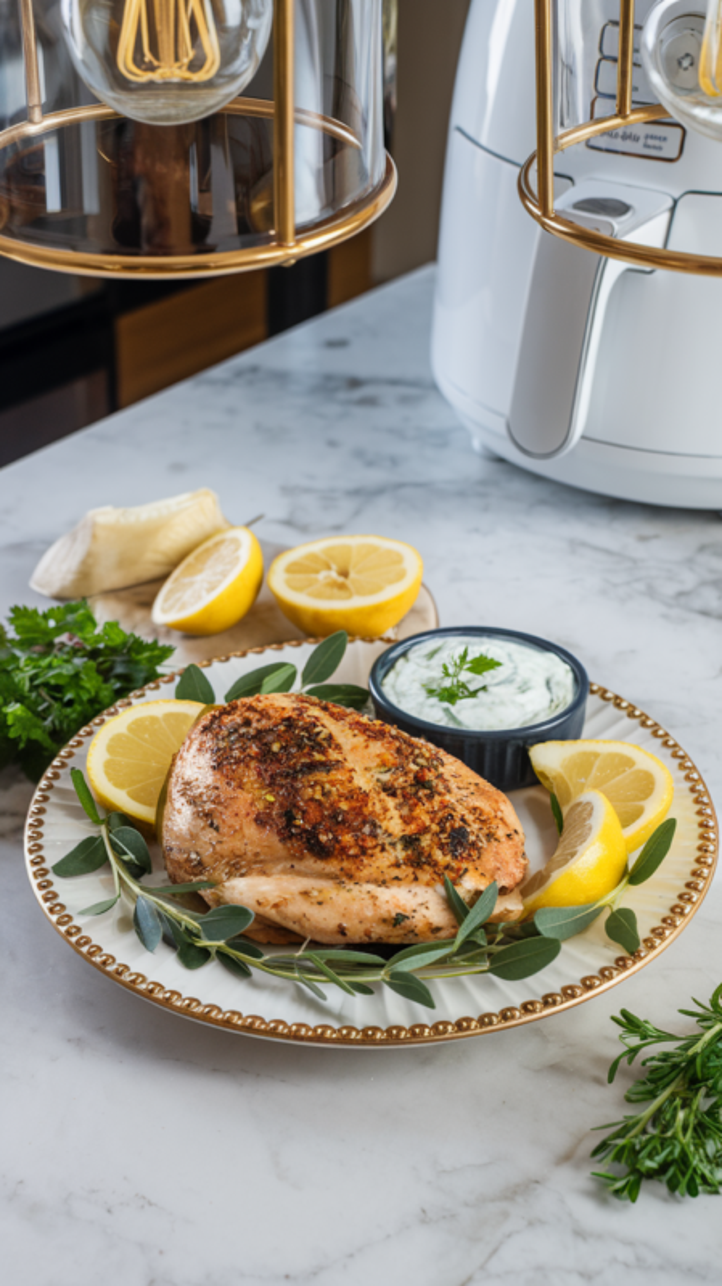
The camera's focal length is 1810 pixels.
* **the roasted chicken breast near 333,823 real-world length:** 143 millimetres
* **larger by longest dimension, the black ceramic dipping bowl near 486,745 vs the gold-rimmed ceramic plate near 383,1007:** The gold-rimmed ceramic plate
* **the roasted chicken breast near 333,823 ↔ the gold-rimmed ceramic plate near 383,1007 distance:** 76 millimetres
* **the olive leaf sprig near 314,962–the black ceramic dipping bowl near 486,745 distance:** 155 millimetres
